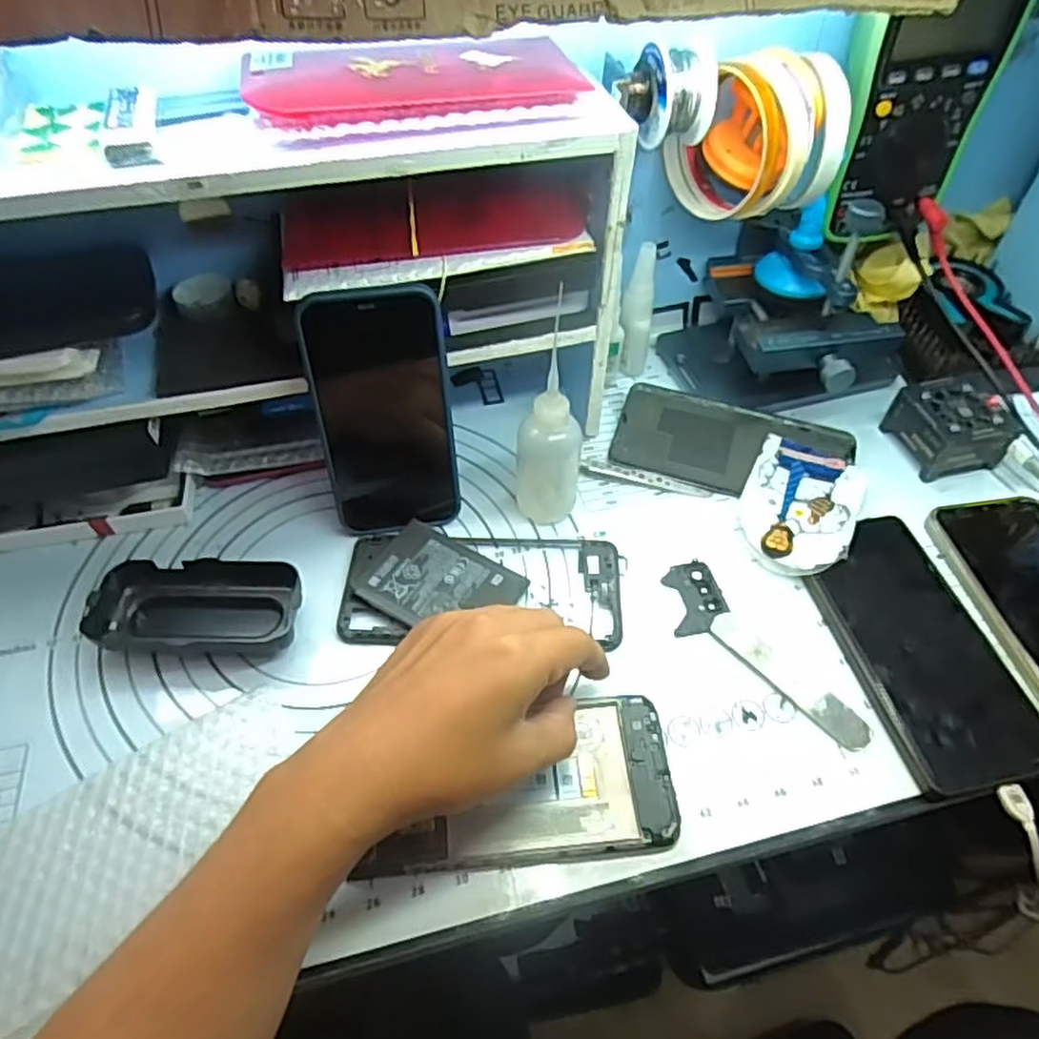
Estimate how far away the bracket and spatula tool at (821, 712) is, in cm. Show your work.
Edges: (668, 570), (854, 752)
Actual span parallel to the image plane ≈ 14.3 cm
Span in the image = √((854 − 668)² + (752 − 570)²) = 260 px
Focal length ≈ 710 px
Depth = focal length × actual span / span in the image = 710 × 14.3 / 260 = 39.0 cm
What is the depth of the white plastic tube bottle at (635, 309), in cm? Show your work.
Edges: (643, 242), (630, 377)
Actual span parallel to the image plane ≈ 9.7 cm
Span in the image = √((643 − 630)² + (377 − 242)²) = 136 px
Depth = focal length × actual span / span in the image = 710 × 9.7 / 136 = 50.6 cm
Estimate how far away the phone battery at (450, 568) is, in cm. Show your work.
Edges: (395, 536), (517, 604)
Actual span parallel to the image plane ≈ 8.1 cm
Span in the image = √((517 − 395)² + (604 − 536)²) = 140 px
Depth = focal length × actual span / span in the image = 710 × 8.1 / 140 = 41.1 cm
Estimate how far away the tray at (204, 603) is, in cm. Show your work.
Edges: (85, 604), (298, 611)
Actual span parallel to the image plane ≈ 11.9 cm
Span in the image = √((298 − 85)² + (611 − 604)²) = 213 px
Depth = focal length × actual span / span in the image = 710 × 11.9 / 213 = 39.7 cm
